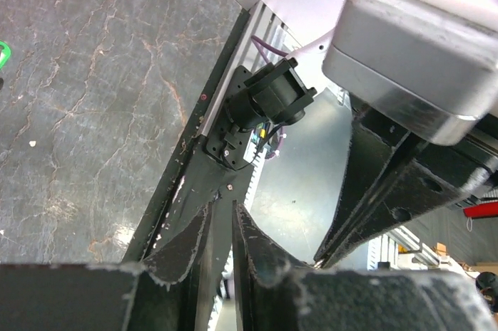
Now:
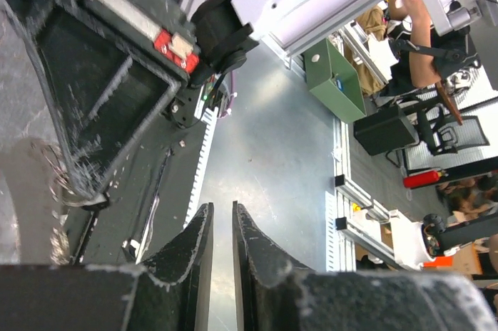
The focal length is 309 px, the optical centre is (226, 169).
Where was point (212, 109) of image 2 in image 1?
[260, 151]
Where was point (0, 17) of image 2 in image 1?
[84, 77]
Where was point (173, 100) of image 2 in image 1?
[225, 144]
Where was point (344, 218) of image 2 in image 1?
[387, 263]
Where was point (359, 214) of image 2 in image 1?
[404, 258]
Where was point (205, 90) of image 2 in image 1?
[256, 134]
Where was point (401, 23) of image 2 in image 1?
hidden
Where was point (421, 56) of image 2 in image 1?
hidden
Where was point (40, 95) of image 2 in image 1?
[110, 145]
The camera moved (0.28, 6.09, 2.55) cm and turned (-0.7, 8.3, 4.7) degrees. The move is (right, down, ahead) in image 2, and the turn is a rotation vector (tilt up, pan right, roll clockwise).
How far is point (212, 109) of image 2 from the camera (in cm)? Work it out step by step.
Match in image 1: (260, 151)
Lens distortion: small
Without the rotation = (260, 151) rotated by (0.7, -8.3, -4.7) degrees = (213, 146)
Parallax in y = 146 - 109 = 37 px
Pixels from centre = 146 - 169 = -23 px
Depth = (focal length * move down - pixels from centre * move ahead) / parallax = (309 * 6.09 - (-23) * 2.55) / 37 = (1881.81 - (-58.65)) / 37 = 1940.46 / 37 = 52.4 cm
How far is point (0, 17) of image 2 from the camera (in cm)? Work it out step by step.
Match in image 1: (84, 77)
Lens distortion: small
Without the rotation = (84, 77) rotated by (0.7, -8.3, -4.7) degrees = (17, 80)
Parallax in y = 80 - 17 = 63 px
Pixels from centre = 80 - 169 = -89 px
Depth = (focal length * move down - pixels from centre * move ahead) / parallax = (309 * 6.09 - (-89) * 2.55) / 63 = (1881.81 - (-226.95)) / 63 = 2108.76 / 63 = 33.5 cm
